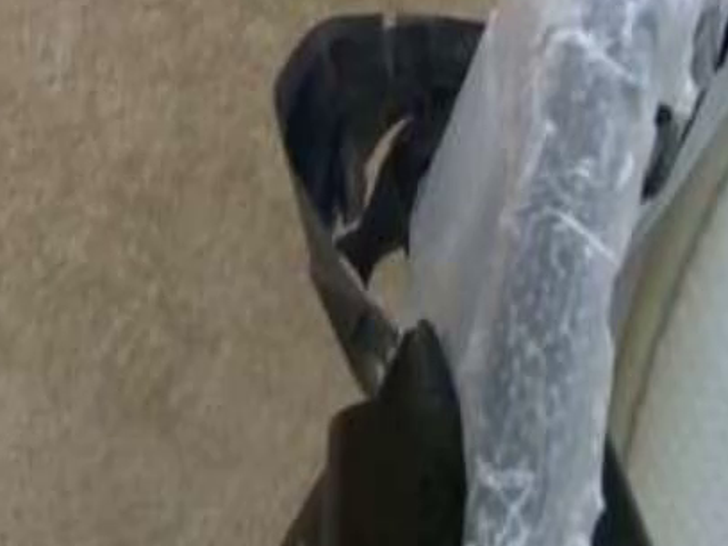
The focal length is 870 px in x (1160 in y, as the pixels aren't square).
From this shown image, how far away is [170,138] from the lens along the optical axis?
17.95 inches

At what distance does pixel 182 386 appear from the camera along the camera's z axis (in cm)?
41.0

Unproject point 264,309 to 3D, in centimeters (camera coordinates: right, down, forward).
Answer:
(-4.8, 1.4, 43.0)

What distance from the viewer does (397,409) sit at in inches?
4.75

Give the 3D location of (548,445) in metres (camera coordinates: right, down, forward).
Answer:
(0.022, 0.015, 0.101)

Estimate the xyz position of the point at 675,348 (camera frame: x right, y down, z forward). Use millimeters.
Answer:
(57, 10, 157)

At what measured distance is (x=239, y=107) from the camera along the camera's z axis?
469 millimetres

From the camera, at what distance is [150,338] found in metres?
0.416

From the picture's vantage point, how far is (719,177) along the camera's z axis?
151mm

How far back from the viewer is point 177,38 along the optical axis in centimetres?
47.8

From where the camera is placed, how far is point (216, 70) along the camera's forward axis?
1.558 feet

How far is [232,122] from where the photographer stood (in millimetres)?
465
